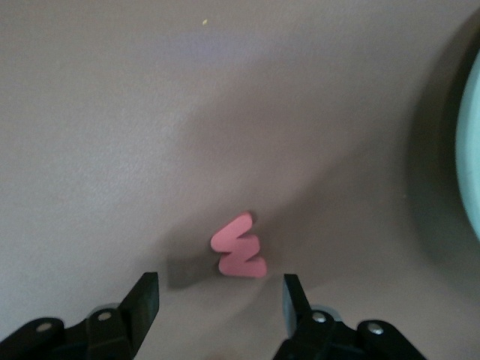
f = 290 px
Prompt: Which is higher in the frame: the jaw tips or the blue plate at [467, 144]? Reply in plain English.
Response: In the frame, the blue plate at [467, 144] appears higher than the jaw tips.

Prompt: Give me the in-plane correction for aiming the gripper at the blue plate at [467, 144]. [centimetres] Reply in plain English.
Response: Shift 10.6 centimeters to the right and 8.0 centimeters up.

